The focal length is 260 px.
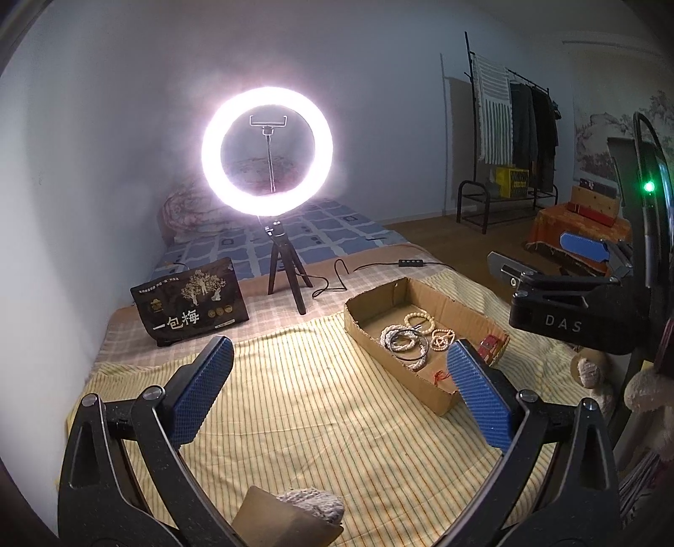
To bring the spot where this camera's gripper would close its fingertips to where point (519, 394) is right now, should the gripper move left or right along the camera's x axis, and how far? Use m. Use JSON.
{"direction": "right", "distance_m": 0.063}

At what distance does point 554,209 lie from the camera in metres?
1.354

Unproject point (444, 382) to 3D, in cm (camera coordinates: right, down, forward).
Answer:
(16.4, 17.8, 34.5)

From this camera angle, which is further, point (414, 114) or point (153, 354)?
point (414, 114)

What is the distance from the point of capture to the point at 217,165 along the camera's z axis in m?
0.416

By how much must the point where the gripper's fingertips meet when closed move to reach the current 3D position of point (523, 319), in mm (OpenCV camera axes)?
(94, -8, -26)

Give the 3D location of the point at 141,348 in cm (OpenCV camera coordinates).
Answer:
(-44.4, 18.7, 44.2)

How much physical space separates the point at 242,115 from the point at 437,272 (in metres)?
0.593

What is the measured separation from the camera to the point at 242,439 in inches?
11.16

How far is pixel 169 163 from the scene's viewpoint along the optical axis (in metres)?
1.238

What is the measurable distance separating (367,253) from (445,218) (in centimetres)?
170.1

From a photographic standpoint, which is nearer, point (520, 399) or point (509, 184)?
point (520, 399)

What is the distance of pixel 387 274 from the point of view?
677 mm

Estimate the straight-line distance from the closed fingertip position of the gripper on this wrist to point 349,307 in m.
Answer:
0.347

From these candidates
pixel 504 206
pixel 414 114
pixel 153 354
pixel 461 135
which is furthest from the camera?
pixel 504 206

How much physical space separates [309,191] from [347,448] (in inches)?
18.20

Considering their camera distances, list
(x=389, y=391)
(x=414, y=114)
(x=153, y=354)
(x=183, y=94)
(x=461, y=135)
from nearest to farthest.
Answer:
(x=389, y=391), (x=153, y=354), (x=183, y=94), (x=414, y=114), (x=461, y=135)

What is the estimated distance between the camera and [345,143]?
1738mm

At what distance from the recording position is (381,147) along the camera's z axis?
1.837 meters

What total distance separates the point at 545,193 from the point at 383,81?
225.4cm

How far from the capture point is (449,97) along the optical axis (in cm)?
180.7

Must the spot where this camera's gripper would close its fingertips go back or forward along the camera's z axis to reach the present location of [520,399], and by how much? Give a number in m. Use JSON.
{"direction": "back", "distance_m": 0.068}

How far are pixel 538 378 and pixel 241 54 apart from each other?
2.066m

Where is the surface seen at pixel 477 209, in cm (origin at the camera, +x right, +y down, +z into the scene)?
(141.1, -56.4, 230.9)

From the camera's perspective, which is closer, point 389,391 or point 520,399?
point 520,399

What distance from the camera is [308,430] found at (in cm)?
30.0

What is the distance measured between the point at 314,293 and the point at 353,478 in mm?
439
